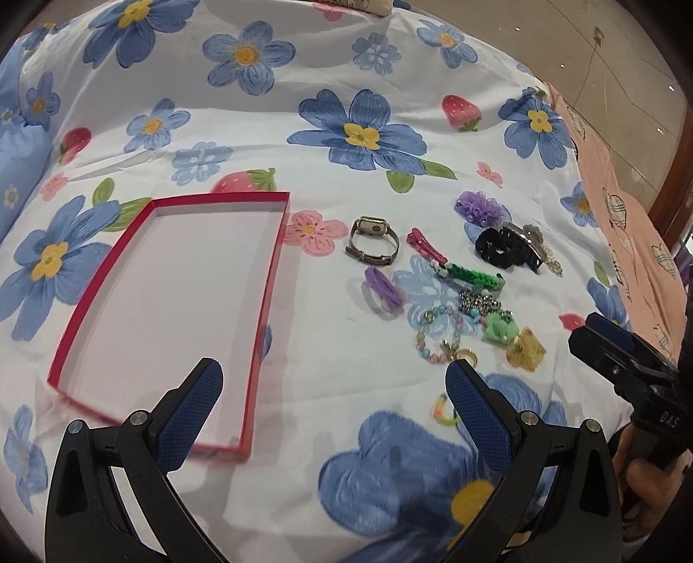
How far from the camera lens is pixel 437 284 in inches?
11.08

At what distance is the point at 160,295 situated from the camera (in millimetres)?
234

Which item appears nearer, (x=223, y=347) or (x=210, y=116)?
(x=223, y=347)

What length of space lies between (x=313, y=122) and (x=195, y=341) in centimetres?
46.0

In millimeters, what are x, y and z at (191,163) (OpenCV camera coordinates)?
(-247, -211, 382)

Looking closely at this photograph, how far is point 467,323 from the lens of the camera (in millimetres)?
253

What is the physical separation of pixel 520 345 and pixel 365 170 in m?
0.338

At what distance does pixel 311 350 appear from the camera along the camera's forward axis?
0.699 ft

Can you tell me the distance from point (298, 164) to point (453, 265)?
10.93 inches

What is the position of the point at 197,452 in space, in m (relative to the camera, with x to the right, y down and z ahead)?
(-0.093, 0.114, 0.138)

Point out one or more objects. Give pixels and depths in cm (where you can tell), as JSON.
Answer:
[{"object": "shallow red tray", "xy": [277, 242], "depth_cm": 26.1}, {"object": "pink cloth", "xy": [624, 216]}, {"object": "pink clip", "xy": [422, 244], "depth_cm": 31.1}, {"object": "bead bracelet", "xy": [438, 333]}, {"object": "black scrunchie", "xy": [500, 247], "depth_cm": 32.6}, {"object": "green woven bracelet", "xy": [471, 277]}]

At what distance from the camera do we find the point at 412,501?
0.120m

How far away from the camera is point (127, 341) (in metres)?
0.195

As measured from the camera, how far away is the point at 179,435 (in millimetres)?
67

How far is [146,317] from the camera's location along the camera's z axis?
8.49 inches

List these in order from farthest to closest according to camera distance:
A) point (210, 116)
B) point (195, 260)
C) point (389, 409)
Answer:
point (210, 116) → point (195, 260) → point (389, 409)

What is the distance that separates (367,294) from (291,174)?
0.758 feet

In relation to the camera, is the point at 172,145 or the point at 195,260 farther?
the point at 172,145
